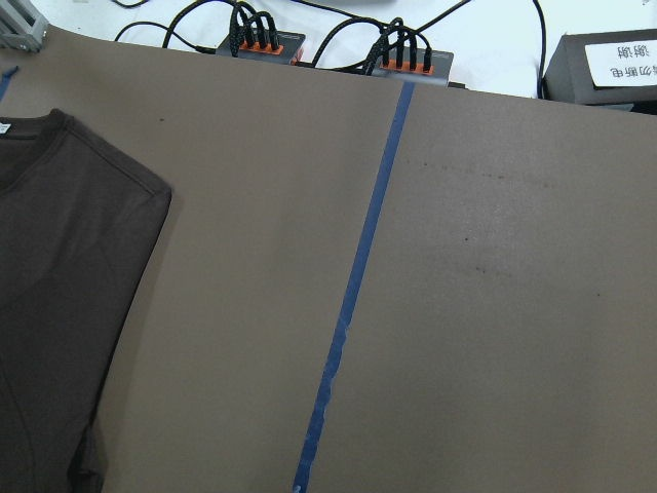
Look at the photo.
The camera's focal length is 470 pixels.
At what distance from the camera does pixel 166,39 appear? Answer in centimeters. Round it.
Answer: About 50 centimetres
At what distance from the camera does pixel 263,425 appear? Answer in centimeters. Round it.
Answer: About 34 centimetres
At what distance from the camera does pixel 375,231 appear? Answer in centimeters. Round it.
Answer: About 38 centimetres
